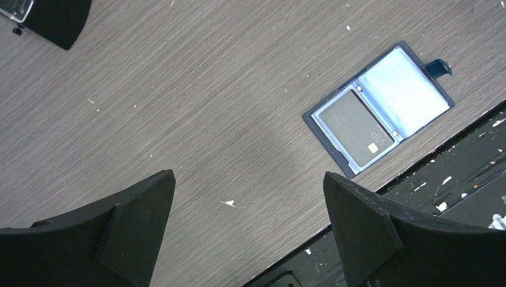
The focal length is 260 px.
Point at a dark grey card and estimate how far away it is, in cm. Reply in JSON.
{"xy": [354, 125], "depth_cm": 32.1}
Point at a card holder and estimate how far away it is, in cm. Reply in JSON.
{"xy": [392, 98], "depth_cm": 31.7}
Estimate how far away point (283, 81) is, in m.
0.34
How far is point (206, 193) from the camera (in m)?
0.35
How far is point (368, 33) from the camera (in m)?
0.33
